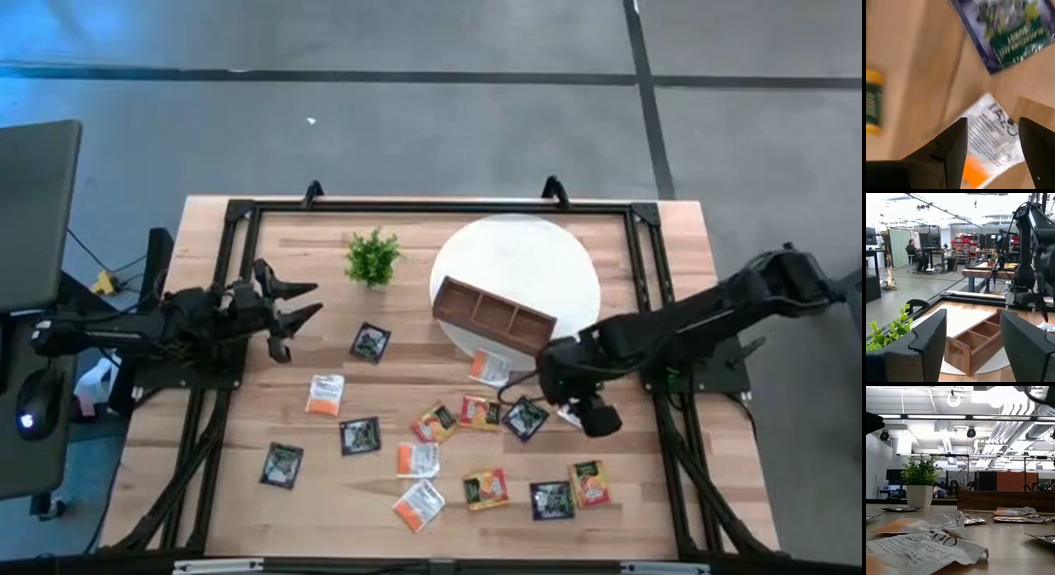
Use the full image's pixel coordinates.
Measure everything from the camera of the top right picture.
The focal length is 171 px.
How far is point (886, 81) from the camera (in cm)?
15.9
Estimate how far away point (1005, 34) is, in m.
0.135
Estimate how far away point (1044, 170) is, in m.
0.074
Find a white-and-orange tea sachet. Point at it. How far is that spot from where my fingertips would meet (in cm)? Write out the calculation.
Where the fingertips would meet: at (996, 124), depth ≈ 10.9 cm
White-and-orange tea sachet: at (986, 139), depth ≈ 15.6 cm
Ahead = object depth - fingertip depth = 15.6 - 10.9 = 4.7 cm
Right of the fingertips ≈ -0.4 cm
Down from the fingertips ≈ 2.2 cm
Straight-line distance = sqrt(ahead^2 + right^2 + down^2) = sqrt(4.7^2 + (-0.4)^2 + 2.2^2) = 5.2 cm
